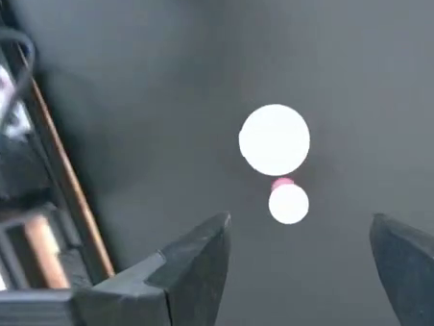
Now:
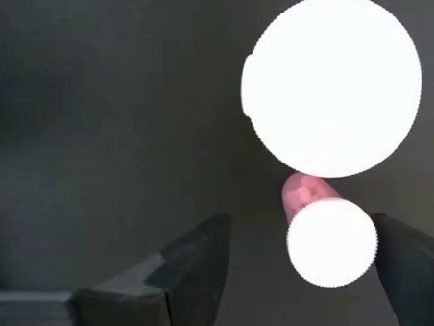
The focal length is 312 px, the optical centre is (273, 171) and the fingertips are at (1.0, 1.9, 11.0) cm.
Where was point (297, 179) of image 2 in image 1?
[275, 183]
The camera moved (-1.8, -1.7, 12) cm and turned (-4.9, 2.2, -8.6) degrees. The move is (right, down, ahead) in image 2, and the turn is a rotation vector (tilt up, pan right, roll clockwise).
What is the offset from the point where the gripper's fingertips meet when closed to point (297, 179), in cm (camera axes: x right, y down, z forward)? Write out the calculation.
Same point in image 1: (275, 183)
Lens distortion: small
Without the rotation = (275, 183) rotated by (4.9, -2.2, 8.6) degrees = (263, 156)
Shift in x = 263 − 297 = -34 px
Pixels from centre = 263 − 273 = -10 px
Depth = (focal length × move right − pixels from centre × move ahead) ÷ shift = (312 × (-1.8) − (-10) × 12) ÷ (-34) = (-561.6 − (-120)) ÷ (-34) = -441.6 ÷ (-34) = 13.0 cm
Right of the camera = (x − centre x) × depth ÷ focal length = (297 − 273) × 13.0 ÷ 312 = 1.0 cm
Down from the camera = (y − centre y) × depth ÷ focal length = (179 − 171) × 13.0 ÷ 312 = 0.3 cm
Offset = (right, down, depth) − fingertips = (1.0, 0.3, 13.0) − (1.0, 1.9, 11.0) = (0.0, -1.6, 2.0) cm
Between the fingers? no
